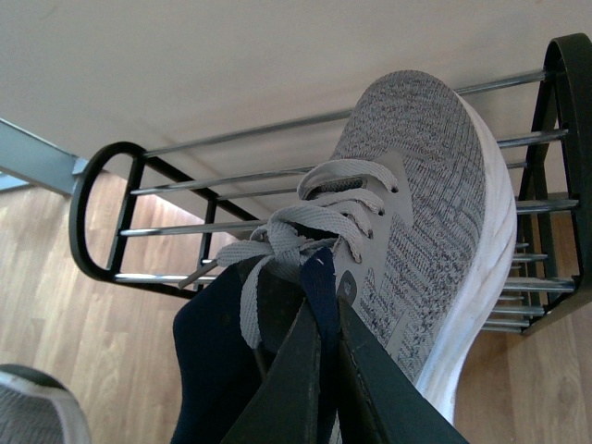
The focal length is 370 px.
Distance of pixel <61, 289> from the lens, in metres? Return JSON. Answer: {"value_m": 1.248}
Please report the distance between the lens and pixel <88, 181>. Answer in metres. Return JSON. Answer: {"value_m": 0.384}
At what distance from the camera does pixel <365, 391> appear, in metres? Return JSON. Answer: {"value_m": 0.066}
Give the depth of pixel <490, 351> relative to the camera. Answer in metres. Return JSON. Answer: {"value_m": 0.680}
